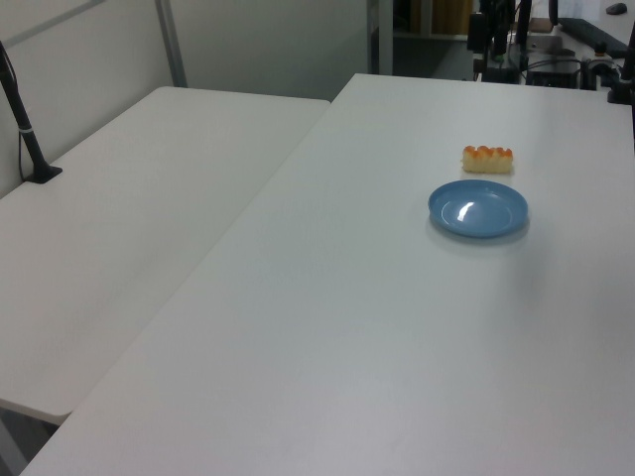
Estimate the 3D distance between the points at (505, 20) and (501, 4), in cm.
3.5
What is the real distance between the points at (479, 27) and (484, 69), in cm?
8.0
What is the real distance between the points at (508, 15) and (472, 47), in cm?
10.4
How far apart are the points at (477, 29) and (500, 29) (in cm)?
11.9
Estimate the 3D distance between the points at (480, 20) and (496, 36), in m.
0.130
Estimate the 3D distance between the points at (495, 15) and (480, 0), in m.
0.038
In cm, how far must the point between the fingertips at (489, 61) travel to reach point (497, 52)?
4.4
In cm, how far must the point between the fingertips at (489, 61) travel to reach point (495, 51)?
4.4
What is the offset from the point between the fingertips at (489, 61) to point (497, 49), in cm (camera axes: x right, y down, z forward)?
2.1, -3.0, 2.5
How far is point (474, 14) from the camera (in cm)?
95.5
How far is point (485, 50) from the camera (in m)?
0.987
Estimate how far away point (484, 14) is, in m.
0.947
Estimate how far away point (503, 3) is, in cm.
100.0
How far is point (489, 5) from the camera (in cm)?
96.2
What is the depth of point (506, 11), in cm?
99.8
